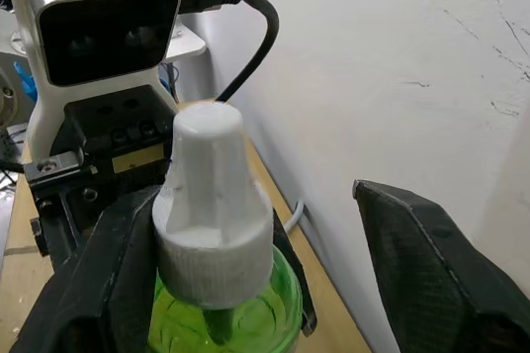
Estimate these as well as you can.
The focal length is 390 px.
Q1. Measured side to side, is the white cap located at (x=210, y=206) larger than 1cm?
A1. Yes

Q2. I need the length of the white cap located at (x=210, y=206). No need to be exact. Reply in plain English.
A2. 5cm, roughly.

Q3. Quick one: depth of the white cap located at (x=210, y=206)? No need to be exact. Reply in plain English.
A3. Looks like 8cm.

